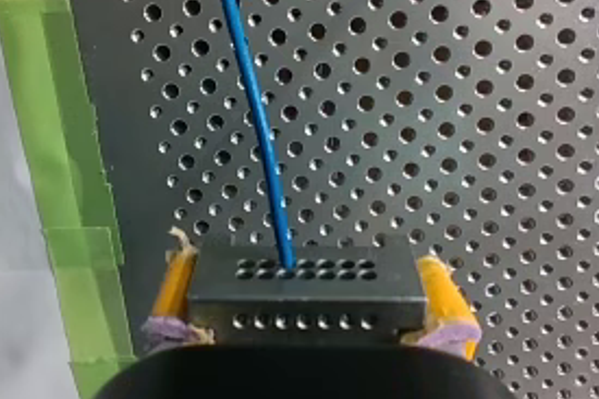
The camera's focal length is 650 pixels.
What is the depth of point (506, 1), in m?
0.305
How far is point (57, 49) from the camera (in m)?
0.322
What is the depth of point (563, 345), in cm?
37.3
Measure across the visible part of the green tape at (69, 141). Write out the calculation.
Actual span ≈ 3.9 cm
Opposite edges: (24, 151), (94, 136)
Span in pixels = √((94 − 24)² + (151 − 136)²) = 72 px
